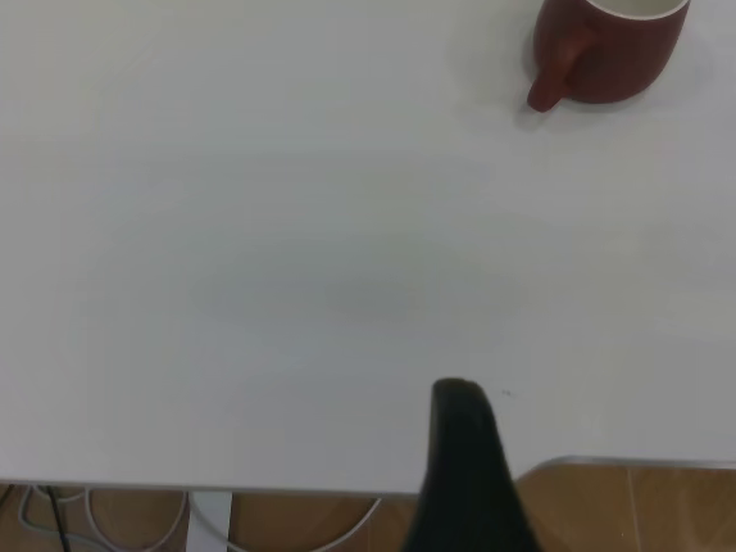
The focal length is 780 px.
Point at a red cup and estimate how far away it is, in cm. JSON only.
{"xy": [614, 9], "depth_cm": 53.4}
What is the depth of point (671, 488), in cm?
151.0
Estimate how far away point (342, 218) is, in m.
0.532
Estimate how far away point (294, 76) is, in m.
0.583
